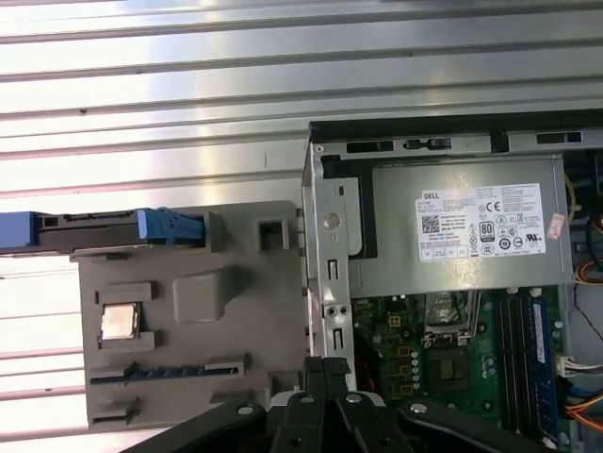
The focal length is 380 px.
Do you know how wide the small square silver processor chip is, in millimeters? Roughly is fine. Just the number.
34
